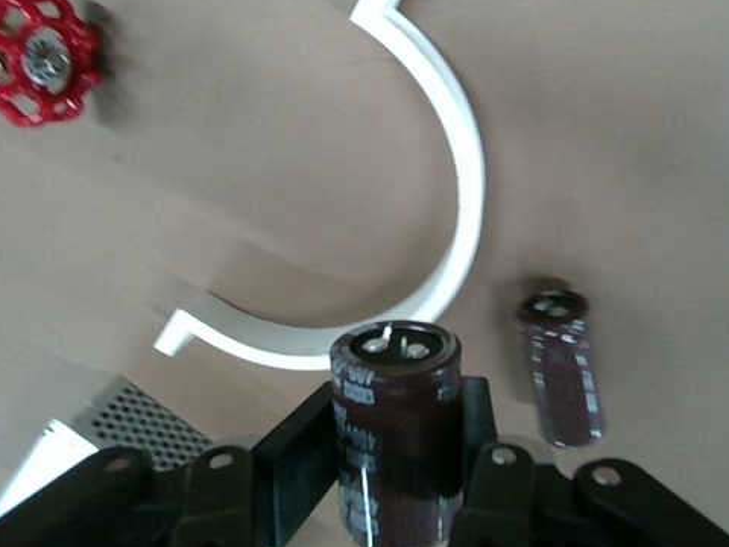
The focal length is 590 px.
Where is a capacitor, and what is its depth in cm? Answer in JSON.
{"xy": [550, 315], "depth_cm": 23.8}
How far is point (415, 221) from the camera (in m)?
0.252
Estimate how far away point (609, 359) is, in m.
0.264
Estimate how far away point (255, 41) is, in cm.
23.3
